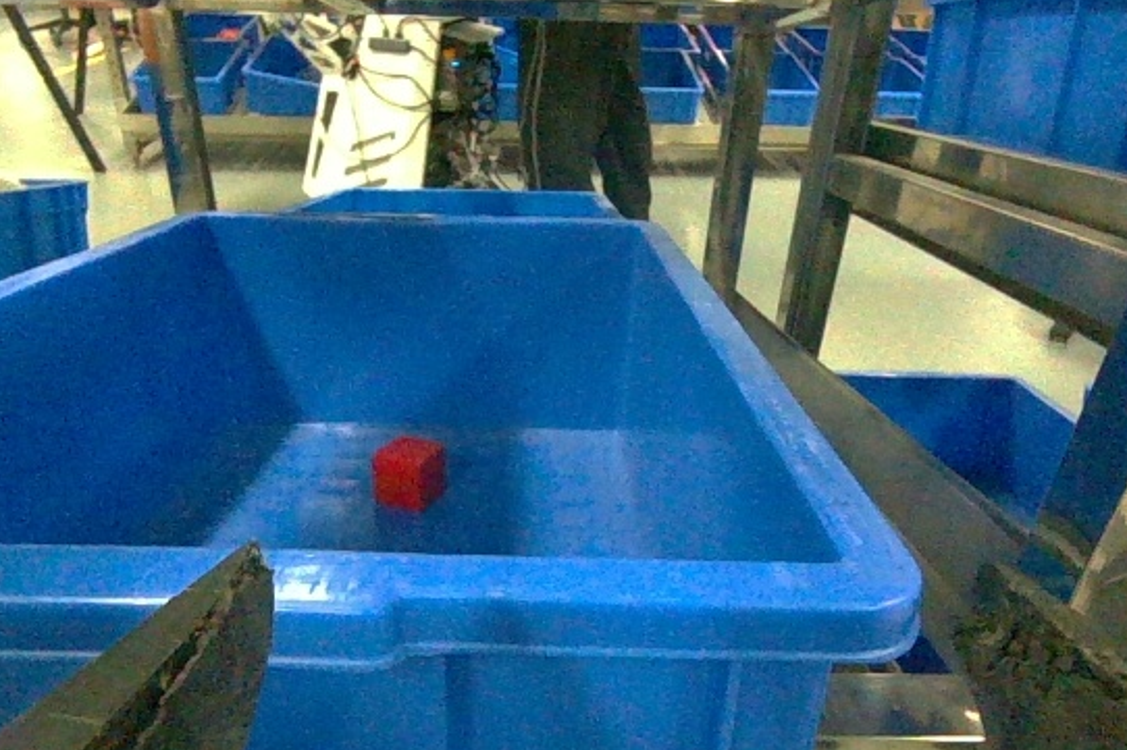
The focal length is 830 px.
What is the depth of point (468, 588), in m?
0.180
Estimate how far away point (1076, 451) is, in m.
0.349
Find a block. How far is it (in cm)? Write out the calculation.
Position in the image: (408, 474)
Edge pixels: (409, 437), (409, 512)
Size in pixels = 512 − 437 = 75 px
True size ≈ 5.0 cm
Distance from the camera = focal length × true size ÷ size in pixels = 830 × 5.0 ÷ 75 = 55.3 cm
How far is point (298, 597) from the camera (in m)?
0.176
